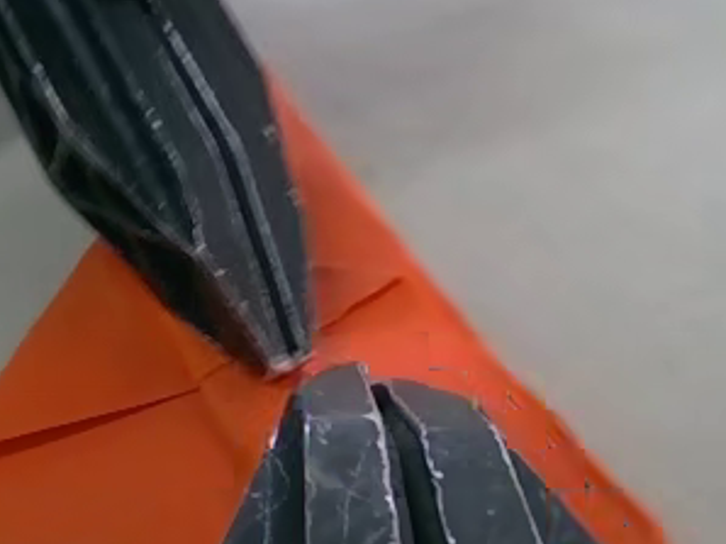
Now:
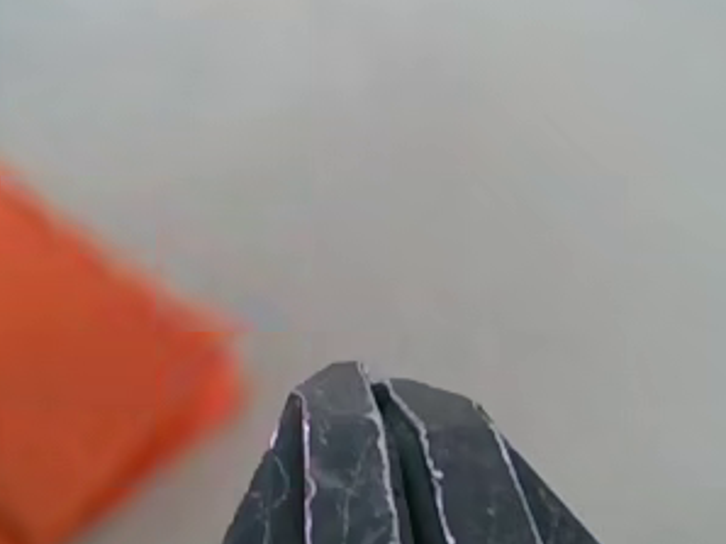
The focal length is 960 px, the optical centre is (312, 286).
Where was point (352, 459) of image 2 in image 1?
on the gripper
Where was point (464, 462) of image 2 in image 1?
on the gripper
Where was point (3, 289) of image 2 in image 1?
hidden
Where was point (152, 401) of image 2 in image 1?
out of view
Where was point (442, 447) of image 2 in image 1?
on the gripper
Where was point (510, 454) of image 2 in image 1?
on the gripper
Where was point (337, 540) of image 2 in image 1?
on the gripper
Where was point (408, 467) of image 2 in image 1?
on the gripper
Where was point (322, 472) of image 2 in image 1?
on the gripper
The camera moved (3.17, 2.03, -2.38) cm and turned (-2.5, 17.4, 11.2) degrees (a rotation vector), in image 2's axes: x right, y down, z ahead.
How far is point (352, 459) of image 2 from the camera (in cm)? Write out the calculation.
Match in image 1: it moves with the camera, so can't triangulate
Estimated depth ≈ 7.4 cm
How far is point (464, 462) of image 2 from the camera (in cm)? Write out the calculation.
Match in image 1: it moves with the camera, so can't triangulate
Estimated depth ≈ 7.3 cm
